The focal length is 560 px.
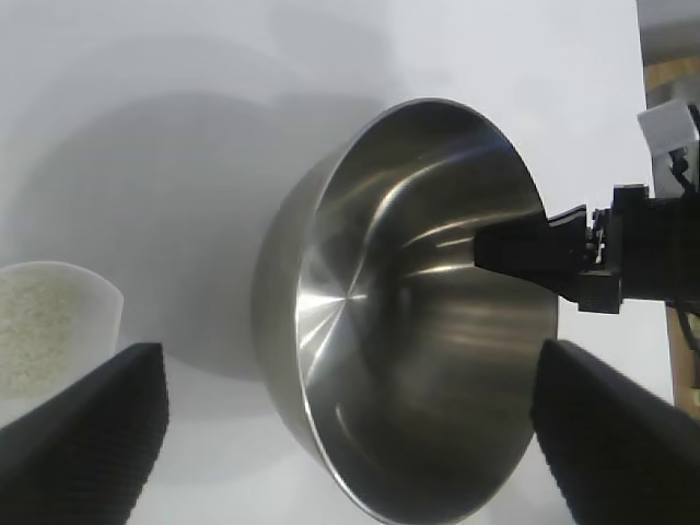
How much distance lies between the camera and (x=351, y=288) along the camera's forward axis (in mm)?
387

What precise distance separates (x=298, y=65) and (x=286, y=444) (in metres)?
0.264

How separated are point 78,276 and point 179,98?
4.90 inches

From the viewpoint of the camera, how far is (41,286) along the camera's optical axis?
298 mm

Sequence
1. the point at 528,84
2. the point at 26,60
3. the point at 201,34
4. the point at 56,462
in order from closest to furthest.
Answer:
the point at 56,462 → the point at 26,60 → the point at 201,34 → the point at 528,84

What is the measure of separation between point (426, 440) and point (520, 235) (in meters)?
0.135

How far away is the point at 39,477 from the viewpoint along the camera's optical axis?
7.7 centimetres

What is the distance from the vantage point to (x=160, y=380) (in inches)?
4.69

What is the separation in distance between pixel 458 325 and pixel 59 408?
31.1cm

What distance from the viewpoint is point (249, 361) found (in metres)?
0.358

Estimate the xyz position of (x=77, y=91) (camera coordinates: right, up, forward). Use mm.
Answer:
(-156, 91, 315)

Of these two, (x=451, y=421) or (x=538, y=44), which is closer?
(x=451, y=421)

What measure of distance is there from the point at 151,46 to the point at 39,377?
0.200 metres

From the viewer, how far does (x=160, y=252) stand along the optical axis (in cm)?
33.8

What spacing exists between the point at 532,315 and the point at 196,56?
0.270 meters

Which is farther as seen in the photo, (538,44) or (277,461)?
(538,44)

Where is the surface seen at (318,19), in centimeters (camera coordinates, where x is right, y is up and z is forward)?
(-2.9, 17.6, 42.0)

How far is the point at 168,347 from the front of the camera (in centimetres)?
33.4

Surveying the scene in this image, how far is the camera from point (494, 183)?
1.138ft

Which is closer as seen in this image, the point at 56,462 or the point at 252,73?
the point at 56,462

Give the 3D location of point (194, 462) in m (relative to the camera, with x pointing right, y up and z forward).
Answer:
(-0.096, -0.122, 0.337)

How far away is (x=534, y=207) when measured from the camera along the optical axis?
0.343m

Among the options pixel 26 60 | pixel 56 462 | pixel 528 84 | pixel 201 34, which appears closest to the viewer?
pixel 56 462
